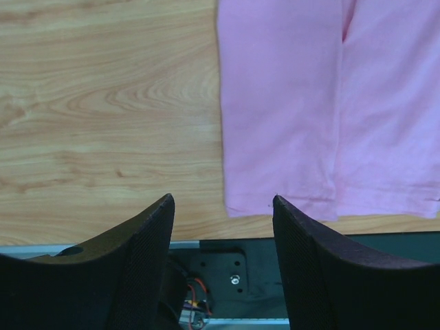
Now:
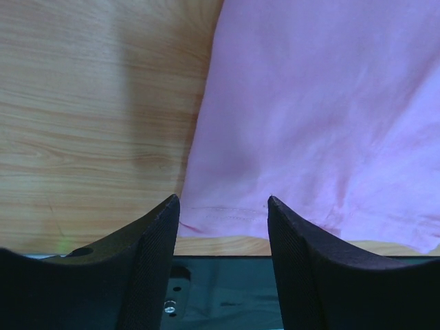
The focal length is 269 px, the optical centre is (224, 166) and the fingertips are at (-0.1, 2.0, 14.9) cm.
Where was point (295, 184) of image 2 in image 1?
[292, 172]
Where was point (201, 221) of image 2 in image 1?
[239, 204]
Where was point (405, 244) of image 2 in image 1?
[406, 211]
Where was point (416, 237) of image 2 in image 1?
[412, 203]
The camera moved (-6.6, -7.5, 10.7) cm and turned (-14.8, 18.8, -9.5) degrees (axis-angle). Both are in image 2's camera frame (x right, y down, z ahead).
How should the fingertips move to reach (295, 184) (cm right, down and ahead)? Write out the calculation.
Same point in image 1: (292, 172)
Lens distortion: small
Corrected for the turn = (292, 172) rotated by (14.8, -18.8, 9.5) degrees = (207, 106)
Parallax in x = 207 - 295 = -88 px
Pixels from centre = 207 - 224 = -17 px
Depth = (focal length * move right - pixels from centre * move ahead) / parallax = (269 * (-6.6) - (-17) * 10.7) / (-88) = (-1775.4 - (-181.9)) / (-88) = -1593.5 / (-88) = 18.1 cm
Right of the camera = (x - centre x) * depth / focal length = (295 - 224) * 18.1 / 269 = 4.8 cm
Down from the camera = (y - centre y) * depth / focal length = (184 - 166) * 18.1 / 269 = 1.2 cm
From the fingertips = (right, down, depth) - fingertips = (4.8, 1.2, 18.1) - (-0.1, 2.0, 14.9) = (4.9, -0.8, 3.2) cm
Is that point where the fingertips would close? no
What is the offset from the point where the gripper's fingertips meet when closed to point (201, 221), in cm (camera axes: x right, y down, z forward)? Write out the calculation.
Same point in image 1: (239, 204)
Lens distortion: small
Corrected for the turn = (239, 204) rotated by (14.8, -18.8, 9.5) degrees = (148, 128)
Parallax in y = 128 - 221 = -93 px
Pixels from centre = 128 - 166 = -38 px
Depth = (focal length * move down - pixels from centre * move ahead) / parallax = (269 * (-7.5) - (-38) * 10.7) / (-93) = (-2017.5 - (-406.6)) / (-93) = -1610.9 / (-93) = 17.3 cm
Right of the camera = (x - centre x) * depth / focal length = (201 - 224) * 17.3 / 269 = -1.5 cm
Down from the camera = (y - centre y) * depth / focal length = (221 - 166) * 17.3 / 269 = 3.5 cm
From the fingertips = (right, down, depth) - fingertips = (-1.5, 3.5, 17.3) - (-0.1, 2.0, 14.9) = (-1.4, 1.5, 2.4) cm
Is that point where the fingertips would close? no
